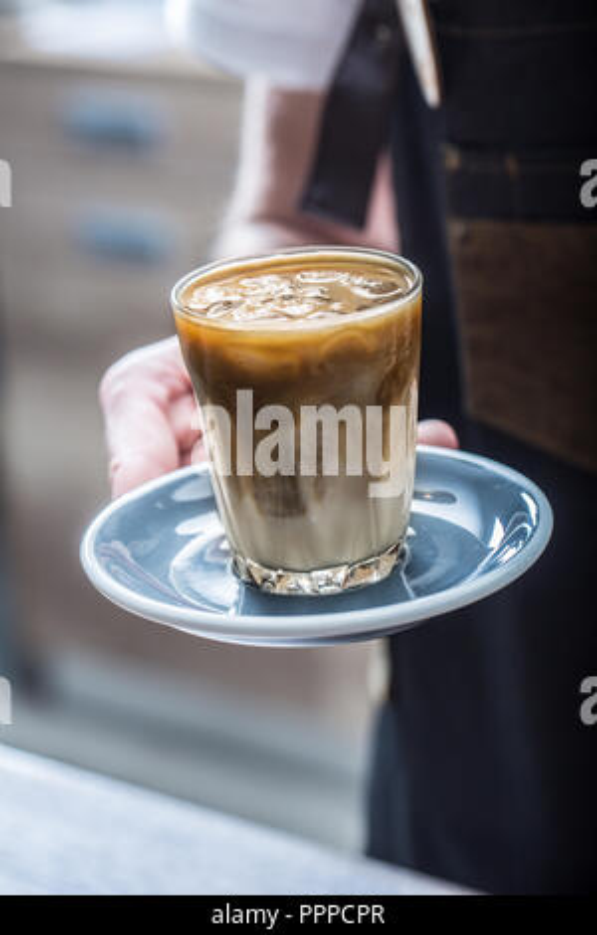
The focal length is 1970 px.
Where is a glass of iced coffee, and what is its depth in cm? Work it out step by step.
Location: (309, 410)
Edges: (293, 251), (321, 593)
Size in the image = sqrt((321 - 293)**2 + (593 - 251)**2) = 343 px
Real size ~ 10.3 cm
Distance from the camera = focal length * real size / size in the image = 1970 * 10.3 / 343 = 59.2 cm
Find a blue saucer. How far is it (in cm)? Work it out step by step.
Location: (217, 605)
Edges: (90, 577), (548, 538)
Size in the image = sqrt((548 - 90)**2 + (577 - 538)**2) = 460 px
Real size ~ 14.1 cm
Distance from the camera = focal length * real size / size in the image = 1970 * 14.1 / 460 = 60.4 cm
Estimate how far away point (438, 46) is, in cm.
69.7
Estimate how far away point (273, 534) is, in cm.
61.1
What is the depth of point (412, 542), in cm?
62.4
